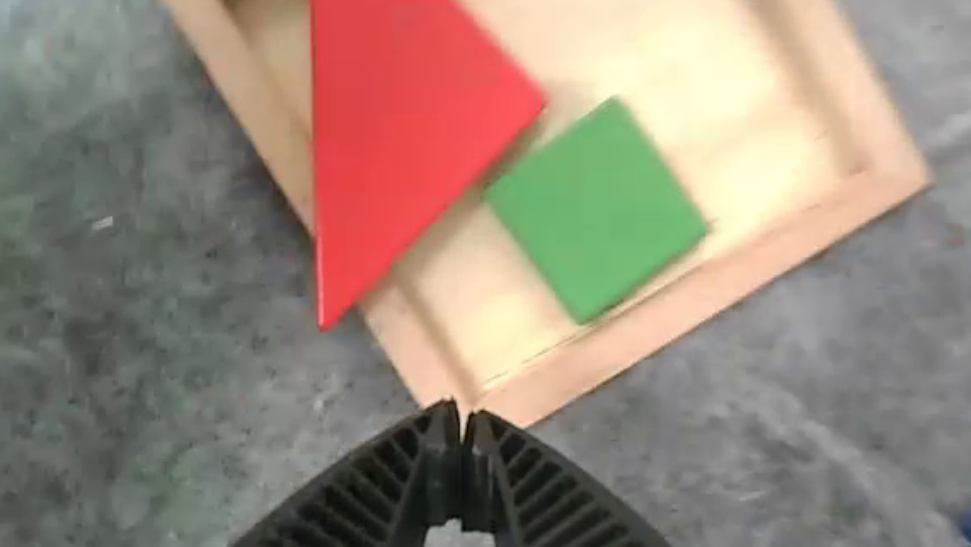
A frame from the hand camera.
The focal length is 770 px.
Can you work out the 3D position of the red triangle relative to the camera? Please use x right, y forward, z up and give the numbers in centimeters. -2.1, 16.0, 4.4
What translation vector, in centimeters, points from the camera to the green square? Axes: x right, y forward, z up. 2.1, 15.9, 1.9
